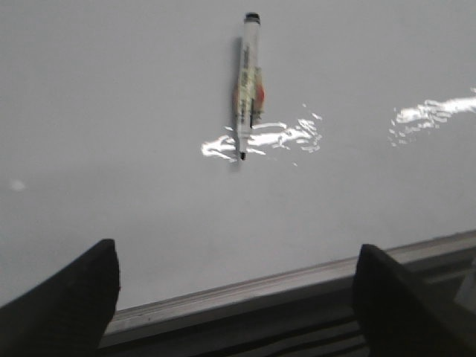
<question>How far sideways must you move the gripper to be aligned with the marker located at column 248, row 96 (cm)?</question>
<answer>Just about 1.3 cm right.</answer>
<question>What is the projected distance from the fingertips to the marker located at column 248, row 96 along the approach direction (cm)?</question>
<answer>Around 23.8 cm to go.</answer>
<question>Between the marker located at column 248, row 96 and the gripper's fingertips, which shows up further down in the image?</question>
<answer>In the image, the gripper's fingertips appear further down.</answer>
